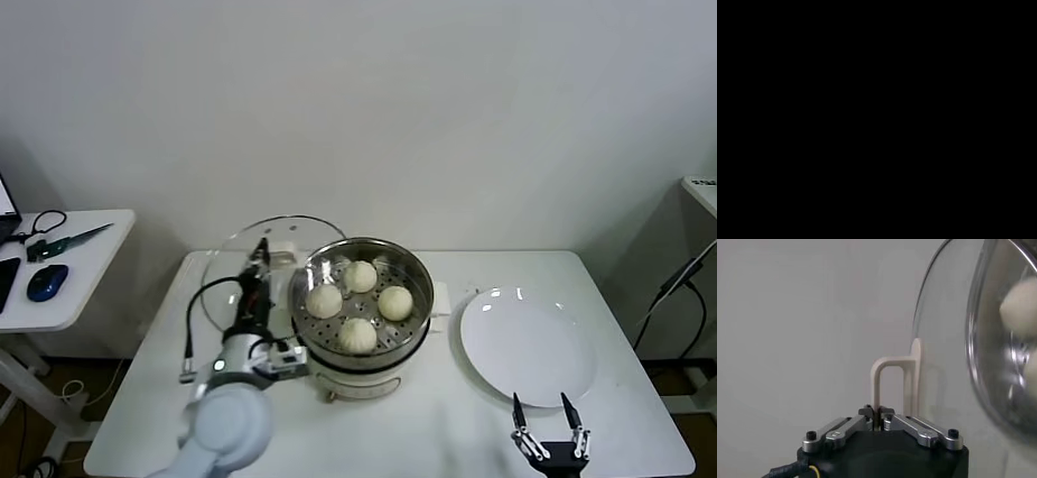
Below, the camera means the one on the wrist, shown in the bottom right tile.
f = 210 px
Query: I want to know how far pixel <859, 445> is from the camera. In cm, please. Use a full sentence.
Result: Pixel <859, 445> sits 14.8 centimeters from the camera.
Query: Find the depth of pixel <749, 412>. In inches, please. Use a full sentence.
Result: The range from the camera to pixel <749, 412> is 21.1 inches.
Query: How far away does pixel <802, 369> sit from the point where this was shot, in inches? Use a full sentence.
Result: The camera is separated from pixel <802, 369> by 20.8 inches.
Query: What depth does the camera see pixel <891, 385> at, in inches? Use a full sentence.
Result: The depth of pixel <891, 385> is 21.6 inches.
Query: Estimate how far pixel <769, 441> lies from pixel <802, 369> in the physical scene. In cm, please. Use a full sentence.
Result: The distance separating pixel <802, 369> and pixel <769, 441> is roughly 21.9 centimeters.
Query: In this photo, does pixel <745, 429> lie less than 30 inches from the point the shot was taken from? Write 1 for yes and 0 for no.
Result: 1
